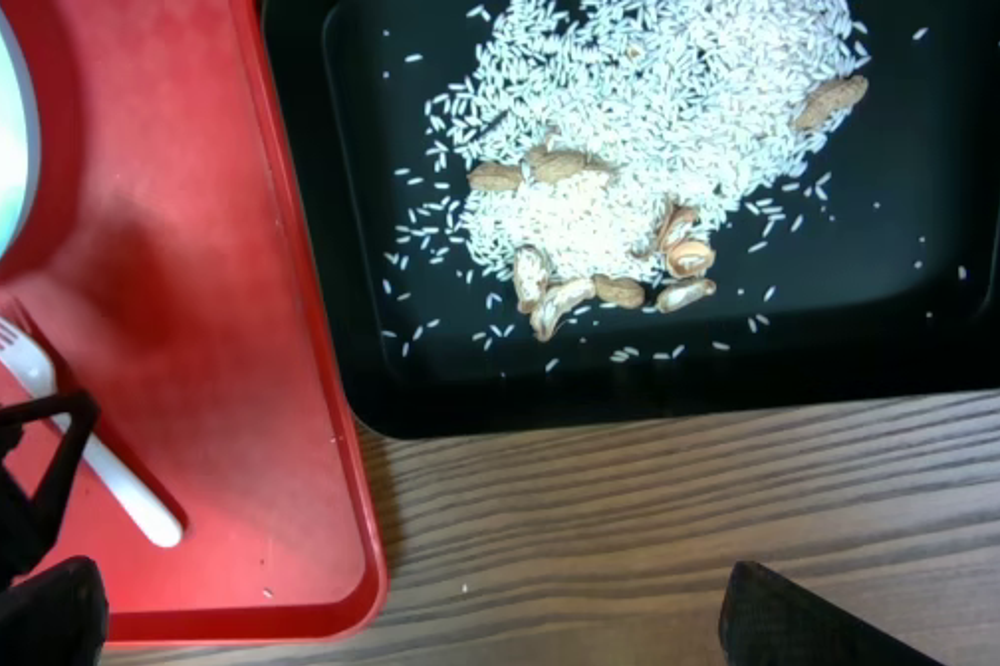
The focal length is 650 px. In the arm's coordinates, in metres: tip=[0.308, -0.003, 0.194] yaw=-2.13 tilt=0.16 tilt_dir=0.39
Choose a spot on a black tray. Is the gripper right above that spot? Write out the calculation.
Black tray: at (887, 328)
Spot straight below the gripper: (476, 287)
Offset right in the image ≈ 0.168 m
Offset up in the image ≈ -0.010 m
Image right, in the arm's axes = (cos(yaw), sin(yaw)) = (cos(-2.13), sin(-2.13)) = (-0.531, -0.848)
Image up, in the arm's axes = (-sin(yaw), cos(yaw)) = (0.848, -0.531)
Move = offset right × image right + offset up × image up = 0.168 × (-0.531, -0.848) + (-0.010) × (0.848, -0.531) = (-0.098, -0.137) m
New position = tip + move = (0.308, -0.003) + (-0.098, -0.137) = (0.210, -0.140) m
Distance to move = √((-0.098)² + (-0.137)²) = 0.168 m
Lined up (within 0.02 m)? 0.168 ≥ 0.02, so no
